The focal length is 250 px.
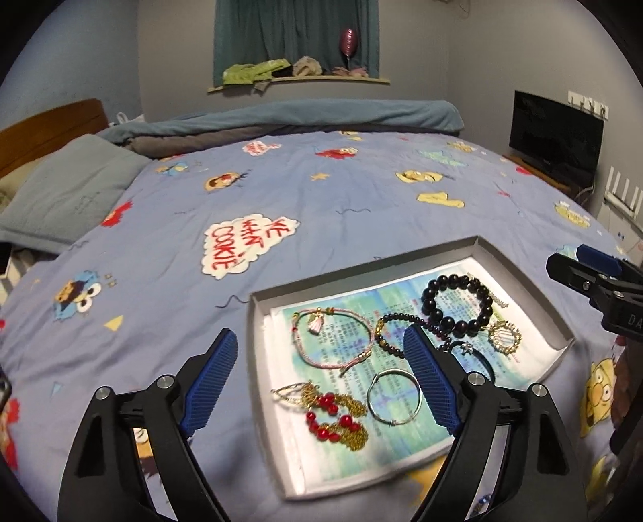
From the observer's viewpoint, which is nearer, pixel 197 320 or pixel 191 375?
pixel 191 375

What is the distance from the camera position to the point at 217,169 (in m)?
0.642

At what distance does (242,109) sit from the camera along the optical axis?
3.006 ft

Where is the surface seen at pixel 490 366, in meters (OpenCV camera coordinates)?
(0.157, 0.094, 0.176)

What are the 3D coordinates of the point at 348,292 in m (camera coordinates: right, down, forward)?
(0.029, 0.029, 0.267)

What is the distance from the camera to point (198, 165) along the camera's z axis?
2.254ft

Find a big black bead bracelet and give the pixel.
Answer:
[456,301]

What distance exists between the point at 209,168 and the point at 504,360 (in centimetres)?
81.0

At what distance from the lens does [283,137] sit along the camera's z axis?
2.941 feet

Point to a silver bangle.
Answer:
[394,398]

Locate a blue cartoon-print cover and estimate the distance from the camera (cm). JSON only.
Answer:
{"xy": [321, 193], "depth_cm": 47.1}

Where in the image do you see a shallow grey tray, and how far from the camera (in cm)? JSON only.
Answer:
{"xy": [257, 317], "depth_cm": 23.6}

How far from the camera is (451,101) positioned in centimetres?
179.9

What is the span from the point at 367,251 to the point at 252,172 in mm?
423

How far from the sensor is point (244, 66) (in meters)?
1.576

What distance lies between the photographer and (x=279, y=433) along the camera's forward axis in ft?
0.514

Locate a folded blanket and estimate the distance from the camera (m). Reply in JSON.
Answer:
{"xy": [305, 121], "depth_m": 0.955}

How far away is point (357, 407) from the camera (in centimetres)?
17.2

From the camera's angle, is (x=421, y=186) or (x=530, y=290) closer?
(x=530, y=290)

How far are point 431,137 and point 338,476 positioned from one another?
1.179 metres

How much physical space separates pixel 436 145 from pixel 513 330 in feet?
2.807

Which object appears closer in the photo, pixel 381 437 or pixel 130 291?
pixel 381 437

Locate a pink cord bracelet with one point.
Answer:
[333, 339]
